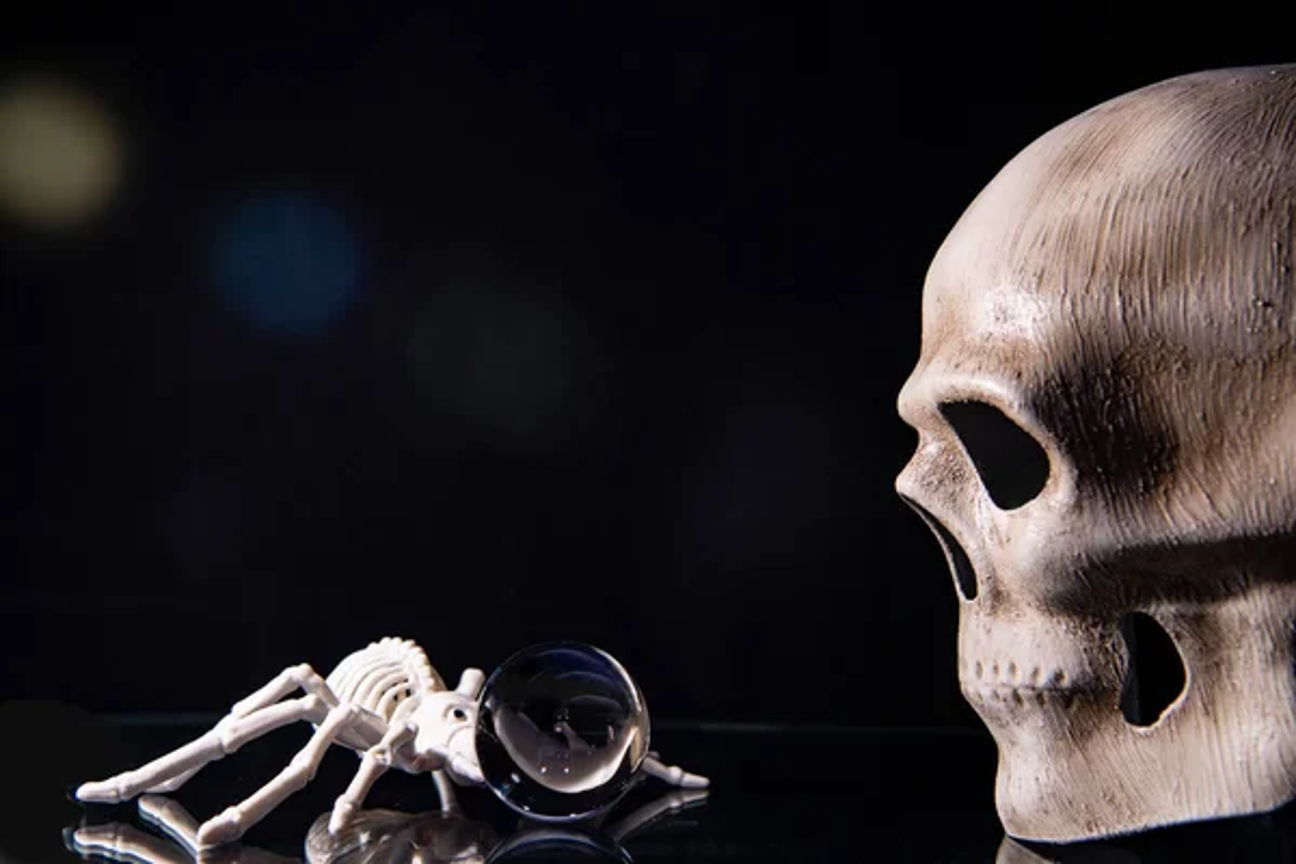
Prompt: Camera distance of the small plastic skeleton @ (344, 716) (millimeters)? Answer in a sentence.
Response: Looking through the camera, the small plastic skeleton @ (344, 716) is about 627mm away.

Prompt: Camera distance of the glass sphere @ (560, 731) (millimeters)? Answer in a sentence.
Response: Looking through the camera, the glass sphere @ (560, 731) is about 589mm away.

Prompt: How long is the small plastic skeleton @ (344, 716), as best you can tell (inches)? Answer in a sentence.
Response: At full length, the small plastic skeleton @ (344, 716) measures close to 7.9in.

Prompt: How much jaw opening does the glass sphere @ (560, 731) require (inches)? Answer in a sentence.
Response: The glass sphere @ (560, 731) is roughly 2.1in across.

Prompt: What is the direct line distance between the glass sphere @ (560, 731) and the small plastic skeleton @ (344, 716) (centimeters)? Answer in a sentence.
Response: As the crow flies, the glass sphere @ (560, 731) to the small plastic skeleton @ (344, 716) is 7.8cm.

